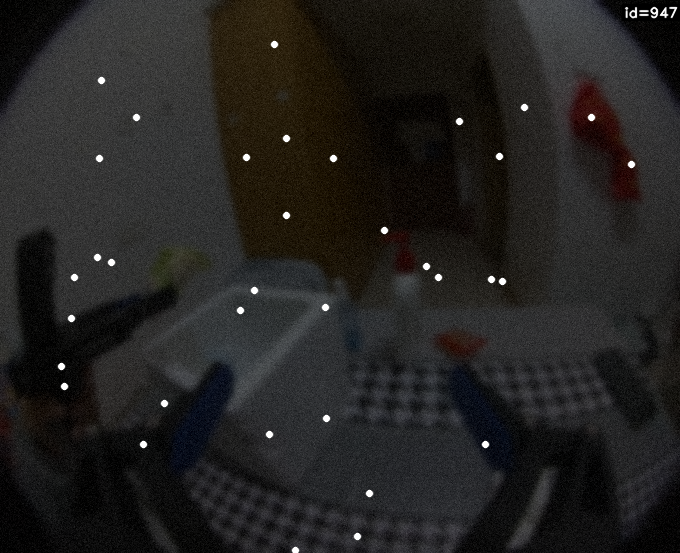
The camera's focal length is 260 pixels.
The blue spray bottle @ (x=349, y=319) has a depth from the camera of 42.7 centimetres.
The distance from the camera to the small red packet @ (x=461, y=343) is 37.3 centimetres.
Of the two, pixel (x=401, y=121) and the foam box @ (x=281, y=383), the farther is pixel (x=401, y=121).
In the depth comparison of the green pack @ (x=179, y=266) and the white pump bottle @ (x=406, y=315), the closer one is the green pack.
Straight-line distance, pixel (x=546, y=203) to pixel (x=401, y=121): 281.8 centimetres.
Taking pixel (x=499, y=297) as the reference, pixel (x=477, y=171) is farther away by 65.9 centimetres.
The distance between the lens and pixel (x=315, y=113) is 129.9 centimetres.
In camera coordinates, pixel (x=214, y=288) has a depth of 140.7 centimetres.
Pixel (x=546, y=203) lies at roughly 99.8 centimetres from the camera.
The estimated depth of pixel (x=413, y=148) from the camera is 319.5 centimetres.
